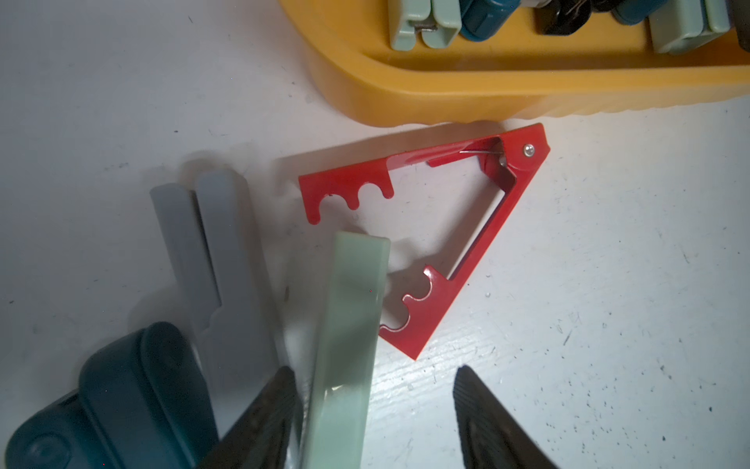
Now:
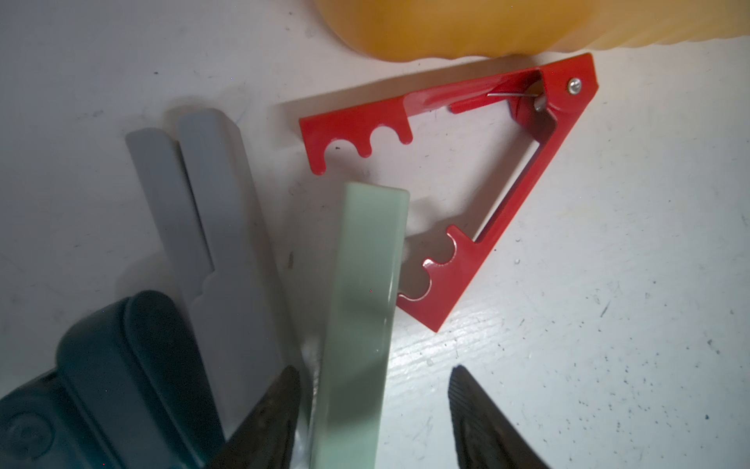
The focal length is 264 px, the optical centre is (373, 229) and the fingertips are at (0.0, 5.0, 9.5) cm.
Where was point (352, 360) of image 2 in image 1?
[339, 384]
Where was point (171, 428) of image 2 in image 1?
[176, 446]
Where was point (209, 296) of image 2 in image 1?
[215, 329]
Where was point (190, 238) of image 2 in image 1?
[202, 277]
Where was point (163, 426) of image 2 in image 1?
[169, 444]
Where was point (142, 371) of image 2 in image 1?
[154, 395]
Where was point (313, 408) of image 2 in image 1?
[303, 430]
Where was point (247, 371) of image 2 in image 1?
[246, 394]
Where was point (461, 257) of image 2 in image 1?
[436, 293]
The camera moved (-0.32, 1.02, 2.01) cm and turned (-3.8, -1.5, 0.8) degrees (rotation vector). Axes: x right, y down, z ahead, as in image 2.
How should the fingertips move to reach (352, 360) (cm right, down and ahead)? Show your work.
In image 1: (339, 384)
Lens distortion: small
Without the rotation = (339, 384) rotated by (3.8, 1.5, -0.8) degrees = (349, 361)
Parallax in x = 349 - 352 = -3 px, too small to triangulate
Estimated depth: about 10.3 cm
Right of the camera: about -0.8 cm
Down from the camera: about 4.8 cm
From the fingertips = (right, down, depth) - fingertips = (-0.8, 4.8, 10.3) - (0.0, 5.0, 9.5) = (-0.8, -0.2, 0.8) cm
Between the fingers? maybe
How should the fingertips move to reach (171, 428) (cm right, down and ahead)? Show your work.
In image 1: (176, 446)
Lens distortion: small
Without the rotation = (176, 446) rotated by (3.8, 1.5, -0.8) degrees = (199, 417)
Parallax in x = 199 - 171 = 28 px
Pixels from centre = 199 - 373 = -174 px
Depth = (focal length * move right - pixels from centre * move ahead) / parallax = (264 * (-0.32) - (-174) * 2.01) / 28 = (-84.48 - (-349.74)) / 28 = 265.26 / 28 = 9.5 cm
Right of the camera: about -7.3 cm
Down from the camera: about 6.8 cm
From the fingertips = (right, down, depth) - fingertips = (-7.3, 6.8, 9.5) - (0.0, 5.0, 9.5) = (-7.3, 1.8, 0.0) cm
Between the fingers? no
